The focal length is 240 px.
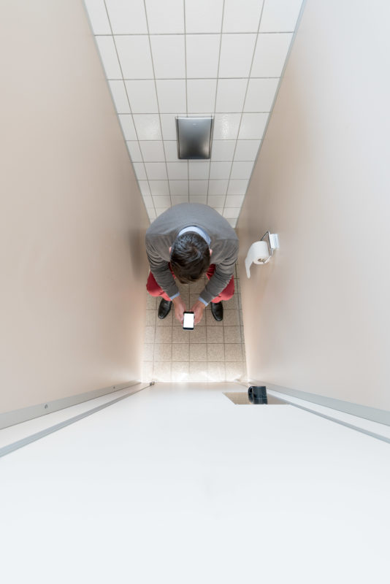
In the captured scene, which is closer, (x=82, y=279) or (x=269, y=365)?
(x=82, y=279)

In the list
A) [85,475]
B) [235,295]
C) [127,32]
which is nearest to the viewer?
[85,475]

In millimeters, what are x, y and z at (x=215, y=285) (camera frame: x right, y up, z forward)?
(171, 51, 1949)

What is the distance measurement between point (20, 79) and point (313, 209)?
1.17 m

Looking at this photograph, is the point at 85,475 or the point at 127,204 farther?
the point at 127,204

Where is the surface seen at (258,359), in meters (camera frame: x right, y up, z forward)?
(0.54, -0.58, 2.04)

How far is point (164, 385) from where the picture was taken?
194cm

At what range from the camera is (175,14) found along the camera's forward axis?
51.1 inches

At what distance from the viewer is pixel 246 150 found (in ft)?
6.67

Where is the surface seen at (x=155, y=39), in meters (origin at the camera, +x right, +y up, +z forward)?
(-0.23, 1.48, 1.39)

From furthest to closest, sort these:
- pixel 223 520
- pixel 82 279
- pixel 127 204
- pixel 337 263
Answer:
pixel 127 204 → pixel 82 279 → pixel 337 263 → pixel 223 520

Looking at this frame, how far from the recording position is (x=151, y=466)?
1.18 ft

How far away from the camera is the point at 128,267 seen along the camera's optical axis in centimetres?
203

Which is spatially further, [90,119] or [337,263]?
[90,119]

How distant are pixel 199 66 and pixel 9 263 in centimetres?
168

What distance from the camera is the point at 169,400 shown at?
92cm

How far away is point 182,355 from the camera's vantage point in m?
2.59

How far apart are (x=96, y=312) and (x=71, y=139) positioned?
2.67 ft

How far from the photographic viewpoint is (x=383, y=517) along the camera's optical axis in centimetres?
24

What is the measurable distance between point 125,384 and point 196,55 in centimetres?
222

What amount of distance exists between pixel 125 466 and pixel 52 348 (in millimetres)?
641

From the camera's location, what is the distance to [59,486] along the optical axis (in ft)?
1.00

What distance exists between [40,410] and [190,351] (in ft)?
6.37
